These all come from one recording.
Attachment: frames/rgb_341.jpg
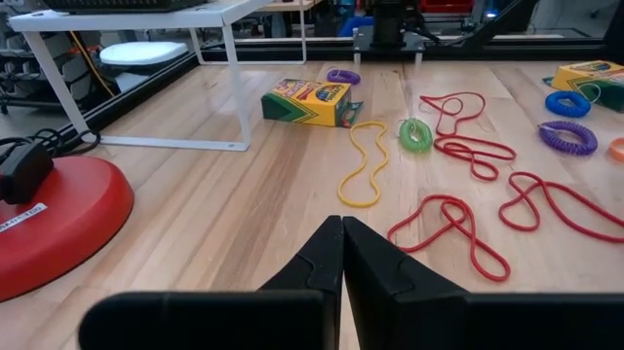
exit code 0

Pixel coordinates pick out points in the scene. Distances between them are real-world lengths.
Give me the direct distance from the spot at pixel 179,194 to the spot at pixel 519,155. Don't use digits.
thirty-three centimetres
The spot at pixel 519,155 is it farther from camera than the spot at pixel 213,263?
yes
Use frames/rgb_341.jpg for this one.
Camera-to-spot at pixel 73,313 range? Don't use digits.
twenty centimetres
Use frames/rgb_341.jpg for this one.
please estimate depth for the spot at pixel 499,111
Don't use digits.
thirty-nine centimetres
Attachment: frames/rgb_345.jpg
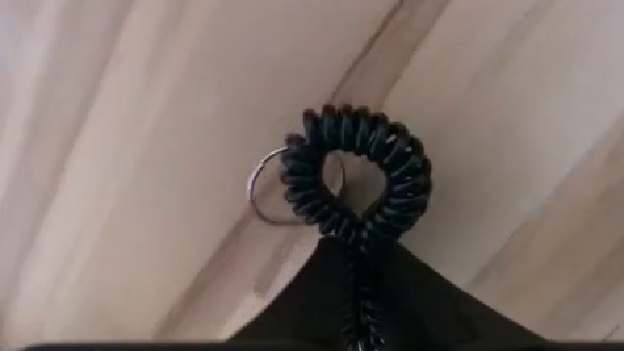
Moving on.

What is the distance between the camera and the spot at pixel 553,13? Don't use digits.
nine centimetres
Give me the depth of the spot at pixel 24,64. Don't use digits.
twelve centimetres
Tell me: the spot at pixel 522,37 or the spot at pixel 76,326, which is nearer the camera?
the spot at pixel 522,37
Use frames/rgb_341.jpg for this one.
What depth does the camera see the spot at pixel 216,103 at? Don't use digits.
forty-five centimetres
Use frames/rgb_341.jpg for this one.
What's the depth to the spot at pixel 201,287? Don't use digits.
twenty-one centimetres
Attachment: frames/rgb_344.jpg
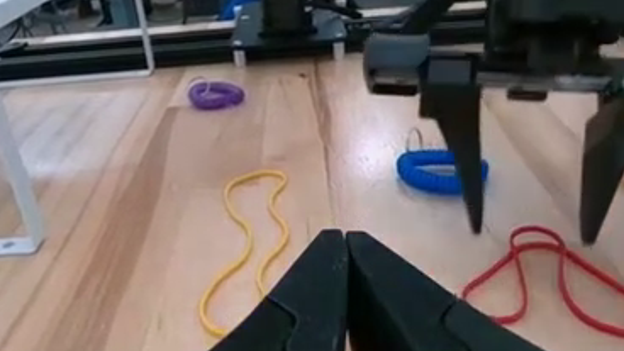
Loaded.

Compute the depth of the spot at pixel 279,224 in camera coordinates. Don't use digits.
thirty-three centimetres
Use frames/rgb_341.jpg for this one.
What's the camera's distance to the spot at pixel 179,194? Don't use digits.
twenty-nine centimetres
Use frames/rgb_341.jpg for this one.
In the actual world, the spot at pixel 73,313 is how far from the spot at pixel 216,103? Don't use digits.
thirty-two centimetres
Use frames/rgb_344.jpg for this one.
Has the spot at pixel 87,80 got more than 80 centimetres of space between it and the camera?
no
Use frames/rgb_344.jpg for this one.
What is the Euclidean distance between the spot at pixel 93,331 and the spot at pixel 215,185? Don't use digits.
fourteen centimetres
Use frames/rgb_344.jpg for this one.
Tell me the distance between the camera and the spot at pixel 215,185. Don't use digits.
thirty-eight centimetres
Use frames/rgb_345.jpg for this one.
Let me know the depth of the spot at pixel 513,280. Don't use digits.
ten centimetres
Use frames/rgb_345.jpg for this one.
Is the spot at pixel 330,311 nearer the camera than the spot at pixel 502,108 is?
yes
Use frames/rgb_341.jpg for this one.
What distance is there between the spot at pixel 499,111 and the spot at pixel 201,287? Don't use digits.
thirty-eight centimetres
